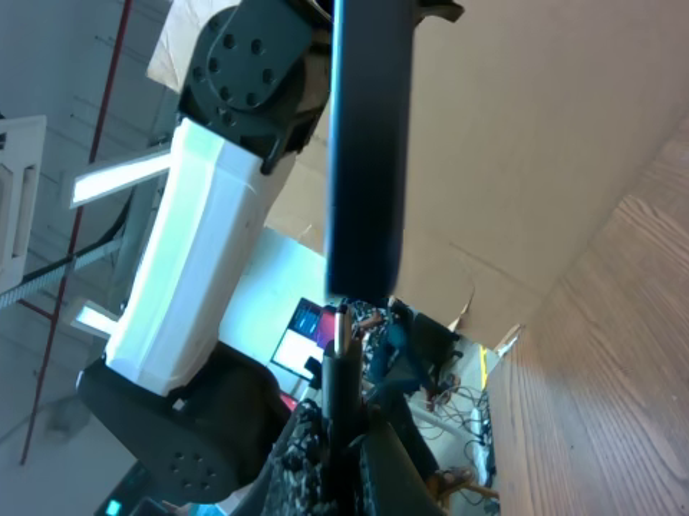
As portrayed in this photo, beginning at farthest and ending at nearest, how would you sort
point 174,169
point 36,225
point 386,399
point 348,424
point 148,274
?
point 36,225
point 386,399
point 148,274
point 174,169
point 348,424

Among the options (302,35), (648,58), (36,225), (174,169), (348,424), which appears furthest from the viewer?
(36,225)

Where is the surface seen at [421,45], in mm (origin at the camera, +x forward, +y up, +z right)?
(748, 345, 125)

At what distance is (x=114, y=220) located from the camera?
365.4 cm

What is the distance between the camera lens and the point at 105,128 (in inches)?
136.58

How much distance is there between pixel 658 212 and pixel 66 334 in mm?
4347

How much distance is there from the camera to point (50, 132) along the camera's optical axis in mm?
3118

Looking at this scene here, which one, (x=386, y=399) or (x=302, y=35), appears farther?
(x=386, y=399)

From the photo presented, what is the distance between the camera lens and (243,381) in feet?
1.167

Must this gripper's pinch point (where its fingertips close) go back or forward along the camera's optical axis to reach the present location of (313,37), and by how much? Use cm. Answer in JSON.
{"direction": "forward", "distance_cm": 11.5}

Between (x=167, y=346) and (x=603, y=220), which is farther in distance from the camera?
(x=603, y=220)

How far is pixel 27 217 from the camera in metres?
2.365

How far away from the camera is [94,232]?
3579mm

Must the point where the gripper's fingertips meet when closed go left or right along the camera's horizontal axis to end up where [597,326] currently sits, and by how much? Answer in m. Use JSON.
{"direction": "right", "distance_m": 0.350}

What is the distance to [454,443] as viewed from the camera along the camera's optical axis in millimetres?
2846

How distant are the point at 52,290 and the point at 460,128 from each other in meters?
3.889

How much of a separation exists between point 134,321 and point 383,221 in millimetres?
279

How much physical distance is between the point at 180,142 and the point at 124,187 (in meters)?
2.996

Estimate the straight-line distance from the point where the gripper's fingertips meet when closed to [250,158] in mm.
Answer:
172

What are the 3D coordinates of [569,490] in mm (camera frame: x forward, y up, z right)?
(520, -265, 255)

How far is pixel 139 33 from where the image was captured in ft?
10.730

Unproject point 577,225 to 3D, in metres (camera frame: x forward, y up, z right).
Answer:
(0.787, 0.055, 0.400)

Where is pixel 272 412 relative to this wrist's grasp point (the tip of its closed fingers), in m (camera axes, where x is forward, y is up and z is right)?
(0.266, -0.085, -0.057)

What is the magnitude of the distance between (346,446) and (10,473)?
5132mm

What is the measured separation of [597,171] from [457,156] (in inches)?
9.03

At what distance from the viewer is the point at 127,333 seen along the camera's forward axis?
0.293 metres
